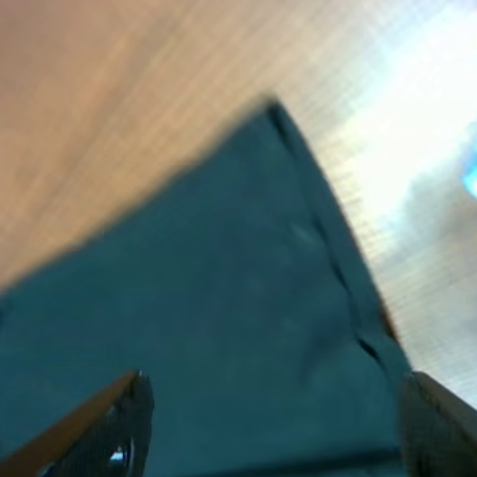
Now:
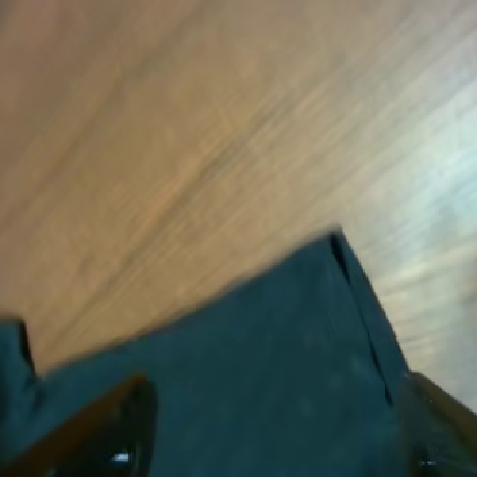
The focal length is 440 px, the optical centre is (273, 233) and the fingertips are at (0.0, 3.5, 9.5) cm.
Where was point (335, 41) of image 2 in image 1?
out of view
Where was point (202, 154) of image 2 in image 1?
[128, 32]
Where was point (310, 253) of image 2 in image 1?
[252, 130]
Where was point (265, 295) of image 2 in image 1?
[210, 178]
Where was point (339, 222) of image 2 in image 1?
[277, 91]
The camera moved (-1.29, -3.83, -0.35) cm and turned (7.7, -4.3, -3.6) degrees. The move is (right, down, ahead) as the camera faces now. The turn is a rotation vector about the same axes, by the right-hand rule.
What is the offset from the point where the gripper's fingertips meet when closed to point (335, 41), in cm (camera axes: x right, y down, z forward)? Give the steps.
Match in image 1: out of view, so can't triangulate
Depth by eye ≈ 24.4 cm
Right of the camera = (x − centre x) × depth ÷ focal length = (335 − 273) × 24.4 ÷ 440 = 3.4 cm
Down from the camera = (y − centre y) × depth ÷ focal length = (41 − 233) × 24.4 ÷ 440 = -10.6 cm
From the fingertips = (right, down, depth) − fingertips = (3.4, -10.6, 24.4) − (0.0, 3.5, 9.5) = (3.4, -14.1, 14.9) cm
Between the fingers? no
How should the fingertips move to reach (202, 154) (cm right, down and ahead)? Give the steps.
Match in image 1: (128, 32)
Lens distortion: small
With the camera's turn undone = (128, 32) rotated by (-7.7, 4.3, 3.6) degrees = (180, 96)
Disparity in y = 96 − 154 = -58 px
Pixels from centre = 96 − 233 = -137 px
Depth = (focal length × move down − pixels from centre × move ahead) ÷ disparity = (440 × (-3.83) − (-137) × (-0.35)) ÷ (-58) = (-1685.2 − 47.95) ÷ (-58) = -1733.15 ÷ (-58) = 29.9 cm
Right of the camera = (x − centre x) × depth ÷ focal length = (202 − 273) × 29.9 ÷ 440 = -4.8 cm
Down from the camera = (y − centre y) × depth ÷ focal length = (154 − 233) × 29.9 ÷ 440 = -5.4 cm
From the fingertips = (right, down, depth) − fingertips = (-4.8, -5.4, 29.9) − (0.0, 3.5, 9.5) = (-4.8, -8.9, 20.4) cm
Between the fingers? no
